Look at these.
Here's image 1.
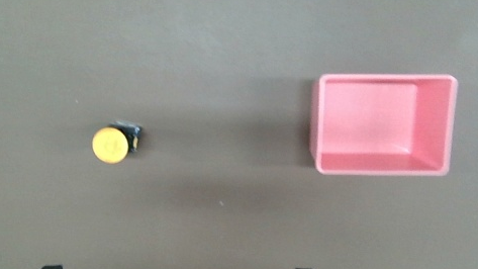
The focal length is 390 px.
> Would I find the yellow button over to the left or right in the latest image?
Left
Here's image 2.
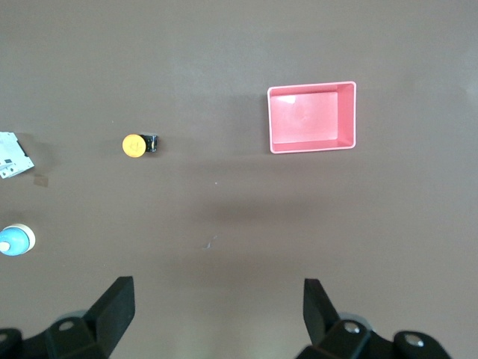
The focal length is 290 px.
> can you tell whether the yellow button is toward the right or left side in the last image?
Left
